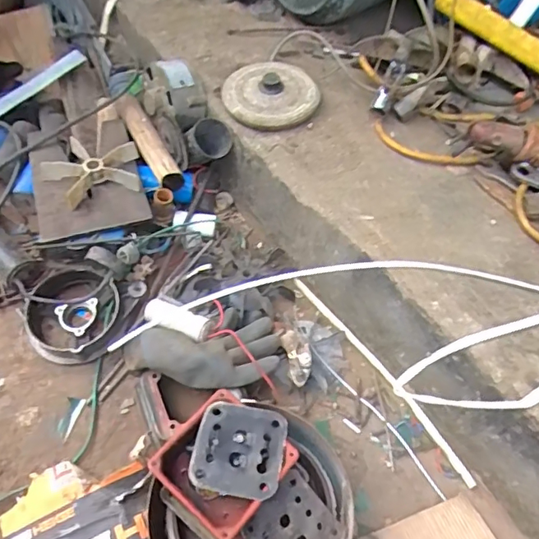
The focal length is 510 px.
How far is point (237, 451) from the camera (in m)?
0.49
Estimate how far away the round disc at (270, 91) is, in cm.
75.5
